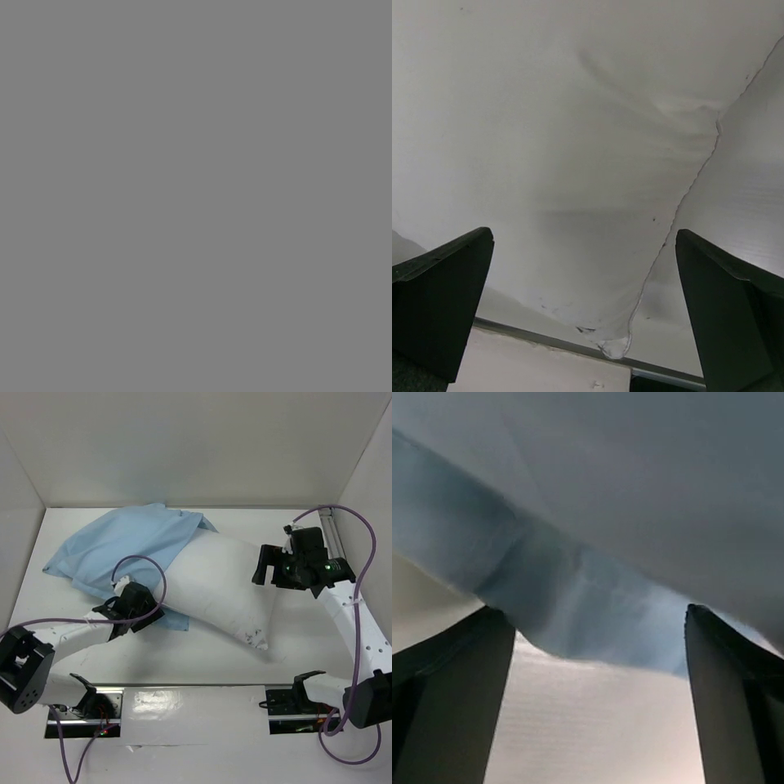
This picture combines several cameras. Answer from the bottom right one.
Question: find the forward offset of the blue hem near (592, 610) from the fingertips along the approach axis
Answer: 0.012 metres from the fingertips.

